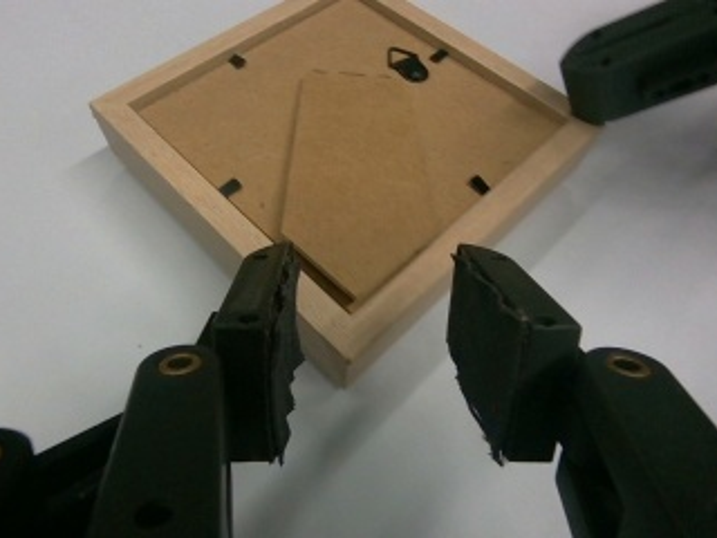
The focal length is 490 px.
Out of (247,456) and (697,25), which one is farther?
(697,25)

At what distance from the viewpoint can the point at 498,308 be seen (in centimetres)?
8.1

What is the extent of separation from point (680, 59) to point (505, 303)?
0.11 metres

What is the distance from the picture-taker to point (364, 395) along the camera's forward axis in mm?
144

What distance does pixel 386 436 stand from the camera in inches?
5.46

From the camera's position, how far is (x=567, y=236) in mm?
178

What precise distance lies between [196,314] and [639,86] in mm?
149

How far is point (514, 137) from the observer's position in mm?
163

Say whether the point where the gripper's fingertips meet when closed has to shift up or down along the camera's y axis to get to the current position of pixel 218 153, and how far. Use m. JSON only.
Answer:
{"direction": "up", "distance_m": 0.038}

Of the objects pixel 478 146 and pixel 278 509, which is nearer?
pixel 278 509

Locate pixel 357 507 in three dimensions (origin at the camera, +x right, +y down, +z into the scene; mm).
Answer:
(0, 63, 129)

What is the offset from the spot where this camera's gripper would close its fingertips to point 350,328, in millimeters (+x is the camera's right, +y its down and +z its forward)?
(-5, 12, 4)

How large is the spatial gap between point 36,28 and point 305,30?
0.14 metres

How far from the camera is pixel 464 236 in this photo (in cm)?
13.8

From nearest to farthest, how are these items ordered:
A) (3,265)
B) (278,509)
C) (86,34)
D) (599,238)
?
1. (278,509)
2. (3,265)
3. (599,238)
4. (86,34)

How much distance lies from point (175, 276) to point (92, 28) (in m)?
0.14

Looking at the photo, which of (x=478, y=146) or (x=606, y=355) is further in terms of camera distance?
(x=478, y=146)

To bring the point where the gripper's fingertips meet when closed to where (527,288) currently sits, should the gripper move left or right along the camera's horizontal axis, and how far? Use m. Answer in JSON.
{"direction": "right", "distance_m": 0.025}

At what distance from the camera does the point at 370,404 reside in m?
0.14

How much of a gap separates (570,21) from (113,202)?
0.744ft

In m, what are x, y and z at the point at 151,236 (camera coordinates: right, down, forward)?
(-0.073, -0.011, 0.166)

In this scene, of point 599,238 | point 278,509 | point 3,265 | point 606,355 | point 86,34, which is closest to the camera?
point 606,355

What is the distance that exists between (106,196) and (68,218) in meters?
0.01

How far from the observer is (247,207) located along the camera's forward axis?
14.1 cm

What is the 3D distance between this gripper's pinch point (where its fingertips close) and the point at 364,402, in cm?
4.8

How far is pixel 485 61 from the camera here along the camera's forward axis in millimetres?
175

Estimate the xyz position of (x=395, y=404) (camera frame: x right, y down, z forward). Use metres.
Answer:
(0.011, 0.040, 0.143)
